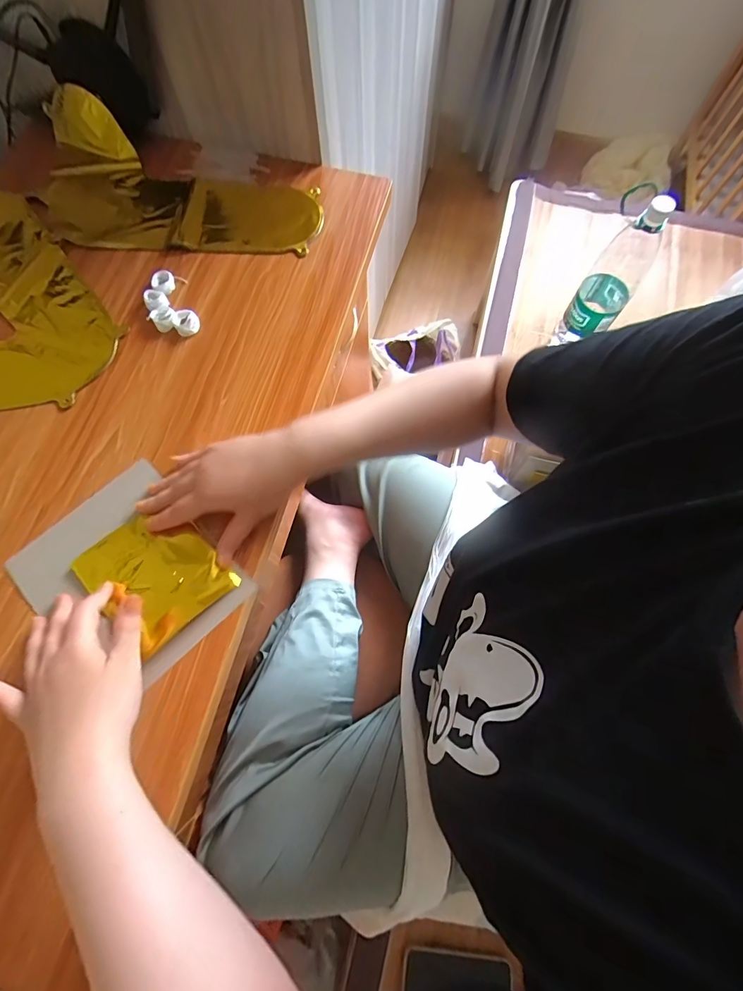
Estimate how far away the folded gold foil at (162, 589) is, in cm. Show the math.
Opposite edges: (105, 614), (202, 536)
Actual size: about 11.9 cm
Apparent size = sqrt((202 - 105)^2 + (614 - 536)^2) = 124 px
Focal length: about 410 px
Distance = focal length * actual size / apparent size = 410 * 11.9 / 124 = 39.3 cm
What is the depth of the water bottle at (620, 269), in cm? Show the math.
Opposite edges: (666, 194), (569, 342)
Actual size: about 31.5 cm
Apparent size = sqrt((666 - 569)^2 + (342 - 194)^2) = 177 px
Distance = focal length * actual size / apparent size = 410 * 31.5 / 177 = 73.0 cm
